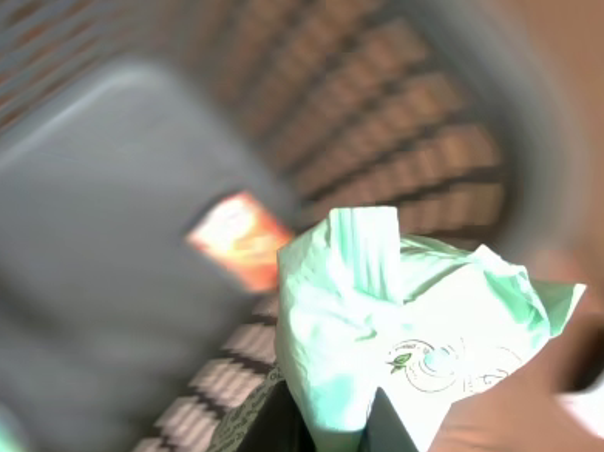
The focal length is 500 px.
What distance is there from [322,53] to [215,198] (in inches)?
6.69

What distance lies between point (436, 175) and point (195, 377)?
0.774ft

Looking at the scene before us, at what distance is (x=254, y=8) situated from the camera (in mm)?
326

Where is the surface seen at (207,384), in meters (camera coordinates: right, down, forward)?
(-0.067, 0.114, 0.361)

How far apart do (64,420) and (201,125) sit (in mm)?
253

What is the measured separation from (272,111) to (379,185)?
0.10m

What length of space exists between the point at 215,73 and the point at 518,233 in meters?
0.27

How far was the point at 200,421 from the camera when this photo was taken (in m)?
0.33

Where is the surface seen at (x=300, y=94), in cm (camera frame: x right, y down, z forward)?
(-0.1, -9.2, 35.2)

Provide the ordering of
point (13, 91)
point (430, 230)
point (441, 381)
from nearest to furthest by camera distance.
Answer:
point (441, 381) → point (430, 230) → point (13, 91)

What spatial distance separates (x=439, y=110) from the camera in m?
0.28

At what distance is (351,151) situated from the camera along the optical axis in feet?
1.17

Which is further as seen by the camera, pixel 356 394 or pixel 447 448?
pixel 447 448

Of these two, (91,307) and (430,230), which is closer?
(430,230)

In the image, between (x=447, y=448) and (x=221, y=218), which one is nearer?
(x=221, y=218)

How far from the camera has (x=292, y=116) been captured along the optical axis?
0.38 meters

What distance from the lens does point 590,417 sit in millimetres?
558

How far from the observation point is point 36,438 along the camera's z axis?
1.172 feet

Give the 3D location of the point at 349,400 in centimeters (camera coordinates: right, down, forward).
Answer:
(0.7, 2.7, 7.7)

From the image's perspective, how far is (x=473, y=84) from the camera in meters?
0.25

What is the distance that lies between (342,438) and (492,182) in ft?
0.72

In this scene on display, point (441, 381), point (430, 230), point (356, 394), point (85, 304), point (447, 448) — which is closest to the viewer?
point (356, 394)

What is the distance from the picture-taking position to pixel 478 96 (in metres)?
0.26
